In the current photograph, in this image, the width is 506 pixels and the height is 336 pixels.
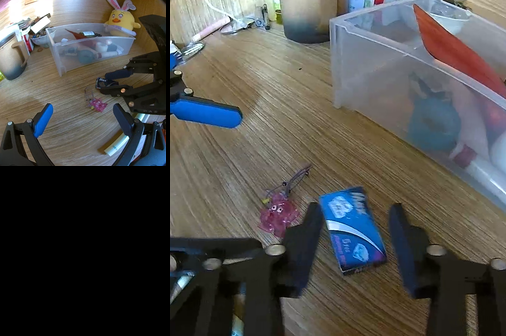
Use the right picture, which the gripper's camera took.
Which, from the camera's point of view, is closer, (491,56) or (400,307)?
(400,307)

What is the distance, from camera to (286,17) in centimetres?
21.1

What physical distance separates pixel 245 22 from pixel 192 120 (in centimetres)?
28.5

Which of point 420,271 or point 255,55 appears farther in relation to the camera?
point 255,55

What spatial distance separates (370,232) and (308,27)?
0.748 feet

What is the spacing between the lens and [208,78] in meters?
0.215

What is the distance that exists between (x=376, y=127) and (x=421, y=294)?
12.7 cm

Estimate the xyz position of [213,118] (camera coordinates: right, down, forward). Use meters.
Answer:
(-0.092, -0.035, 0.136)

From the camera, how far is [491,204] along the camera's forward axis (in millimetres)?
126

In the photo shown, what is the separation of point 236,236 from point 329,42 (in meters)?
0.239

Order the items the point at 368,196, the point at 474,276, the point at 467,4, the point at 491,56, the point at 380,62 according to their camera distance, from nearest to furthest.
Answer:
the point at 474,276 → the point at 380,62 → the point at 368,196 → the point at 491,56 → the point at 467,4

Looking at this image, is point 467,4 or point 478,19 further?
point 467,4

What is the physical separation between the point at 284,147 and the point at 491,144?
0.139 metres

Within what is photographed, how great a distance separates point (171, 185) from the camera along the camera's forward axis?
0.466ft

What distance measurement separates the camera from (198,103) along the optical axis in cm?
12.2

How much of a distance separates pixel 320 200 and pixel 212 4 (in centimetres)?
40.7

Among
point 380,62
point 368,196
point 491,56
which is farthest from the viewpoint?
point 491,56

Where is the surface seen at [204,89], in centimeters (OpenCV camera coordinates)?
(-15.6, -8.8, 20.4)

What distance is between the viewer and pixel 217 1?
259 millimetres

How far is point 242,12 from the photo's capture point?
0.316m

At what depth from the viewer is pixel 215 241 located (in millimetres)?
81

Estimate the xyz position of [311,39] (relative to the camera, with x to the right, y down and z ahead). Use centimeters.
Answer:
(-3.5, -15.7, 23.0)

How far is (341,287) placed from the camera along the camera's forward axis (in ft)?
0.354
